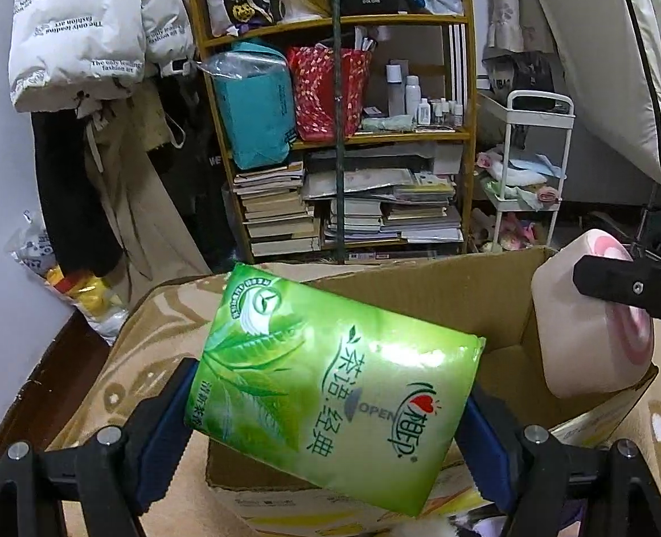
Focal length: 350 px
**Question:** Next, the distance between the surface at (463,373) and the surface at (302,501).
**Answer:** 100 mm

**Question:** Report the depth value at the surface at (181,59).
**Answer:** 667 mm

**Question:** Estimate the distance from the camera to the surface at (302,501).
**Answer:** 128 mm

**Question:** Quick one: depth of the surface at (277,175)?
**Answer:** 909 mm

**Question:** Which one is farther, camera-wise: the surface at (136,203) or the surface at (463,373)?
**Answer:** The surface at (136,203)

